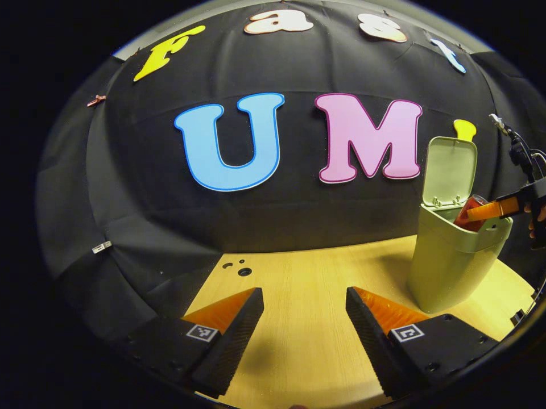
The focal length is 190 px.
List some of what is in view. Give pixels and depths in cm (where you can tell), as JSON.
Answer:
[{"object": "table", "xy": [301, 295], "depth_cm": 45.9}, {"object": "can", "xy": [468, 211]}]

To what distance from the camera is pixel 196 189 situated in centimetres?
54.8

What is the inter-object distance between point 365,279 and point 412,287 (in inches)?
6.05

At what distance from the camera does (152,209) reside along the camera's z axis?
0.586 meters

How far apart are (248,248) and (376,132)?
63.3cm

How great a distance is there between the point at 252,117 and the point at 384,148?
399mm

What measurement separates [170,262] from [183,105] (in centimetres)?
65.4

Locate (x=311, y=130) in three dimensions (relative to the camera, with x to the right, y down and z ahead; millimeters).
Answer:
(102, -236, 463)

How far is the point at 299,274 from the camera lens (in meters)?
0.555

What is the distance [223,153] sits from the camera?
49.5cm

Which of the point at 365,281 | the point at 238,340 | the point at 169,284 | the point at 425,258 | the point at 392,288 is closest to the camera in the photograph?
the point at 238,340

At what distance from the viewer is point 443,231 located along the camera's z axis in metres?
0.234

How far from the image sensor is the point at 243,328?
9.3cm

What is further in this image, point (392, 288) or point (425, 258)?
point (392, 288)

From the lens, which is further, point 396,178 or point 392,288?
point 396,178

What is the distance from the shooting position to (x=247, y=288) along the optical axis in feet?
1.721

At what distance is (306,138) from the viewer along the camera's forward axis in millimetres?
473

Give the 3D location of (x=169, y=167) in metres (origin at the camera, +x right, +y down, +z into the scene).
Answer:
(-0.343, -0.135, 0.518)
